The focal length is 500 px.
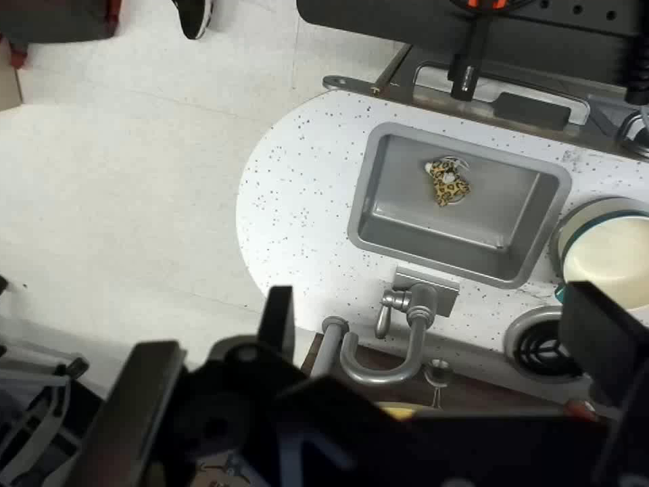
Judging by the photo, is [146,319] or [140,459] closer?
[140,459]

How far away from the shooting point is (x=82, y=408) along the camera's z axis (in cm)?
194.0

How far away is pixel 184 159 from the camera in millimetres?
1432

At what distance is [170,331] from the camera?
1793mm

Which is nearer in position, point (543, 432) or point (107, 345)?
point (543, 432)

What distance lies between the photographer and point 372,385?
0.728 meters

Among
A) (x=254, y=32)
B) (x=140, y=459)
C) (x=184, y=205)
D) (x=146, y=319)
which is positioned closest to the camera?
(x=140, y=459)

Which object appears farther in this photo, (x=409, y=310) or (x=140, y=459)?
(x=409, y=310)

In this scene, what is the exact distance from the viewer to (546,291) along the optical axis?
2.225ft

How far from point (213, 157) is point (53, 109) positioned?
1.617ft

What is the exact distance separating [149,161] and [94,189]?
0.237 meters

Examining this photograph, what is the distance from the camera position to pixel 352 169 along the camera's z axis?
655 millimetres

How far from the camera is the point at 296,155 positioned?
2.188ft

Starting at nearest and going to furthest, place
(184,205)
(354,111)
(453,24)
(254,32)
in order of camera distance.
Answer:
(453,24), (354,111), (254,32), (184,205)

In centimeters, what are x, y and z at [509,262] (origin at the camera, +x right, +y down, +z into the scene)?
(26.5, 2.7, 69.8)

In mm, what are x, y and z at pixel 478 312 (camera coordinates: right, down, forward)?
(230, 103, 726)

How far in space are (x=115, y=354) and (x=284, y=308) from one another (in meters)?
1.994

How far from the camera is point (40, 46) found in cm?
138.1

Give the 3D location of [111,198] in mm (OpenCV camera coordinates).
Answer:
(-656, -139, 1567)

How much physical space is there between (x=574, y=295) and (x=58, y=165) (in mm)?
1687

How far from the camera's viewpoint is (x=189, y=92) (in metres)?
1.331

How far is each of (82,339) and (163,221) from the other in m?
0.718

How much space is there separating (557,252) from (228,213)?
3.429ft
